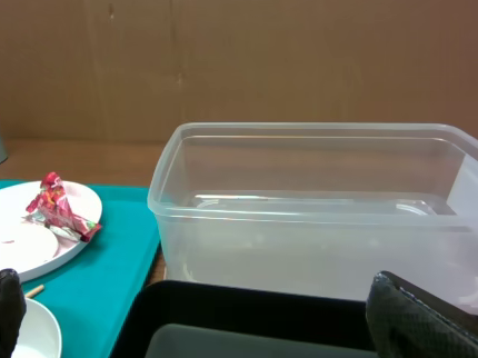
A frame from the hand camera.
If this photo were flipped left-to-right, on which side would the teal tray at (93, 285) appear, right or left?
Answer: Right.
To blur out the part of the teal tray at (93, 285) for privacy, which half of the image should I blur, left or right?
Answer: Left.
